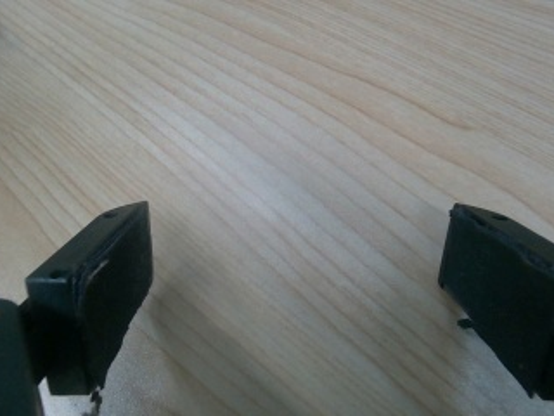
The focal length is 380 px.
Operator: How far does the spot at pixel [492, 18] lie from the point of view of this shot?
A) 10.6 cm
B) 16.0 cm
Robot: B
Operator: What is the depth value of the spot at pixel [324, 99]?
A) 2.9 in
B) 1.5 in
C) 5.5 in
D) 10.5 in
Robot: C
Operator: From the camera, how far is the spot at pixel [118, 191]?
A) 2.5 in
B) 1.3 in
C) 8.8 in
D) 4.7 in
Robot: D
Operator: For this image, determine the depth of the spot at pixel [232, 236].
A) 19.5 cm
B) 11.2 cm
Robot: B
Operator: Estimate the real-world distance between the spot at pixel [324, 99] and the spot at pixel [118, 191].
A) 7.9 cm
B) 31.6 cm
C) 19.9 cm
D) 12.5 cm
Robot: A
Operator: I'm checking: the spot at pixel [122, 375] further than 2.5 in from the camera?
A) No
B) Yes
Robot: B
